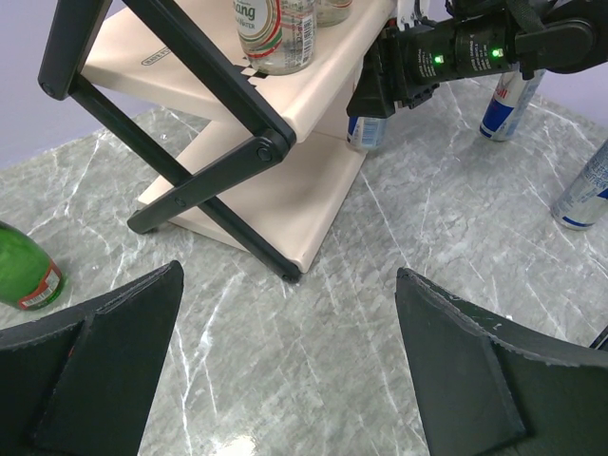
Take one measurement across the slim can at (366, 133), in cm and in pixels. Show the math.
Physical size ~ 5.0 cm
Endpoints: (348, 132), (384, 135)
Apparent size = sqrt((384 - 348)**2 + (135 - 132)**2) = 36 px
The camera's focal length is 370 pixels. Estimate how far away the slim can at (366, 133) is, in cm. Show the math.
Depth = focal length * physical size / apparent size = 370 * 5.0 / 36 = 51.4 cm
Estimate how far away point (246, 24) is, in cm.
28.4
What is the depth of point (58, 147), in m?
0.605
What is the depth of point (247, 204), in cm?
49.3
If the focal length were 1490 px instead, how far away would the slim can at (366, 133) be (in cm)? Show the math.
Depth = focal length * physical size / apparent size = 1490 * 5.0 / 36 = 206.9 cm
